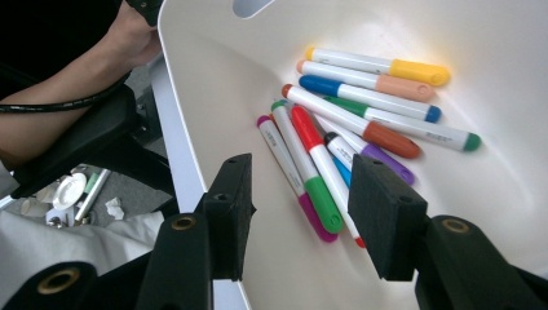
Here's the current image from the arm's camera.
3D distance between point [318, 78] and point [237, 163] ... 20 centimeters
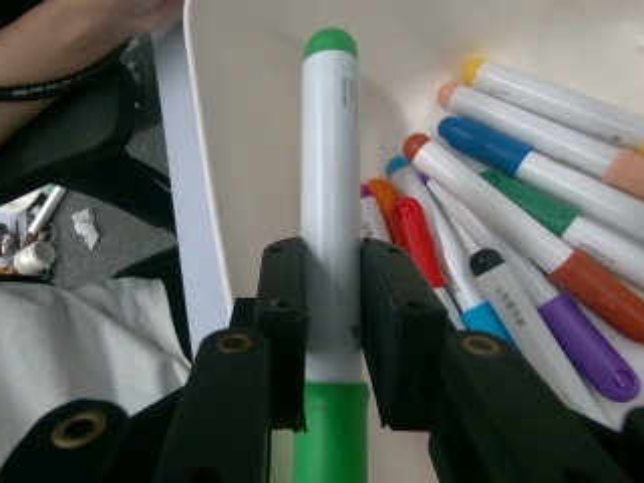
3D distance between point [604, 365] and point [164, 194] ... 47 centimeters
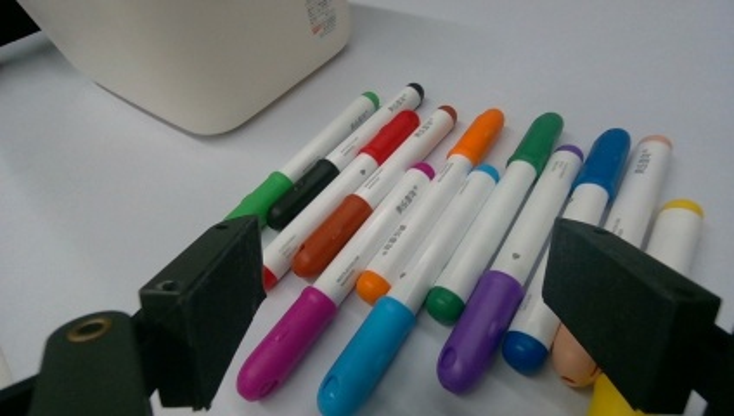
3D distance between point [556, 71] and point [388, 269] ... 19 centimeters
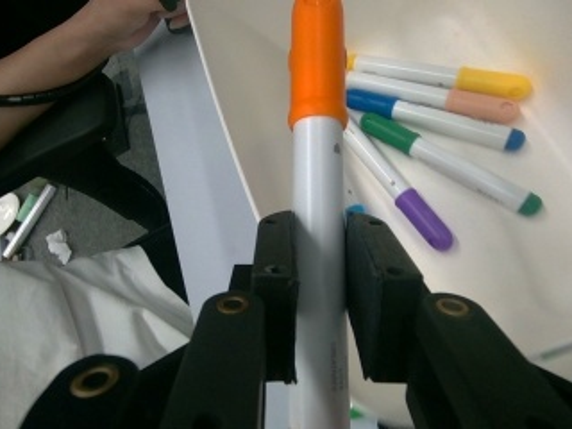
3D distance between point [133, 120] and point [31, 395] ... 119 centimeters
